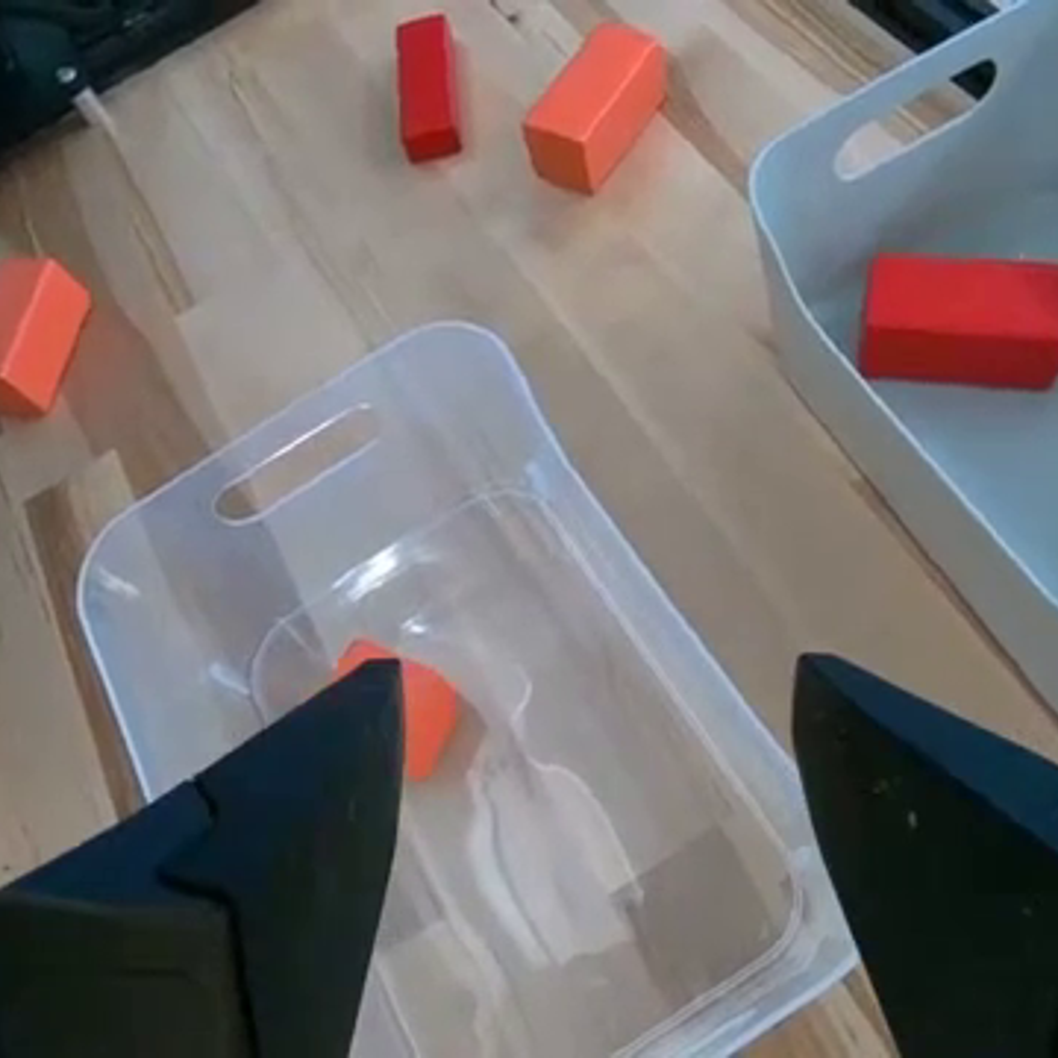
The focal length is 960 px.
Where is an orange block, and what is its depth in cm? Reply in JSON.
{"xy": [427, 715], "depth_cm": 29.0}
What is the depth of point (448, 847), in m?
0.291
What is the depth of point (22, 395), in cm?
39.0
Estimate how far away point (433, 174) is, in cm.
41.5
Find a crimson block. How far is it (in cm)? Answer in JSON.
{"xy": [968, 312], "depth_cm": 29.2}
